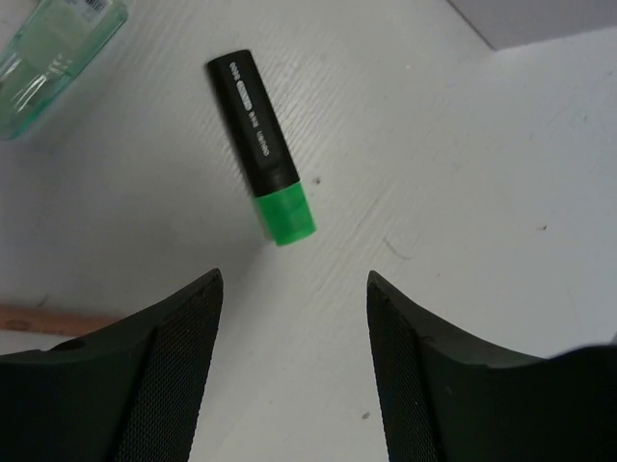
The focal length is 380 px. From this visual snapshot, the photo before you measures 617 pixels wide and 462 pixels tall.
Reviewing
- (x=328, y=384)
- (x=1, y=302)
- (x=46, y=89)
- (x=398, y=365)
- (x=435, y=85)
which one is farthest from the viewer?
(x=328, y=384)

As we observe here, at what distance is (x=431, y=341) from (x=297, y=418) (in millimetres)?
220

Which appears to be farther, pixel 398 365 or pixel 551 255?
pixel 551 255

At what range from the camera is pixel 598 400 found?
0.113 feet

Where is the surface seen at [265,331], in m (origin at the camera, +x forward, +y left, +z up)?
(0.245, 0.028, -0.061)

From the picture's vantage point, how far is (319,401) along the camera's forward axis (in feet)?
0.895

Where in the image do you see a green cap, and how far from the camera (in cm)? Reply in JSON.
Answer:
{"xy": [286, 214], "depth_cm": 21.1}

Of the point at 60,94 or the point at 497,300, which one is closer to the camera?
the point at 60,94

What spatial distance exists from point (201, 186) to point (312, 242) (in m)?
0.076

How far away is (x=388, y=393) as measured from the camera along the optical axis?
0.343 feet

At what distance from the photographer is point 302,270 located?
0.795 feet

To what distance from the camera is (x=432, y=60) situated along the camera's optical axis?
0.771 feet

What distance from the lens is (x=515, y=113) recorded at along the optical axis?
0.266 metres

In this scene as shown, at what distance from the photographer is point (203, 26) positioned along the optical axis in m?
0.190

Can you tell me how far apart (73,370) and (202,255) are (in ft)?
0.541

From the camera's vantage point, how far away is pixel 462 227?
0.276m

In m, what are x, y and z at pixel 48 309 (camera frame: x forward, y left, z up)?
(0.199, 0.138, -0.039)

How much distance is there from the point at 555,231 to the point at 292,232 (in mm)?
232
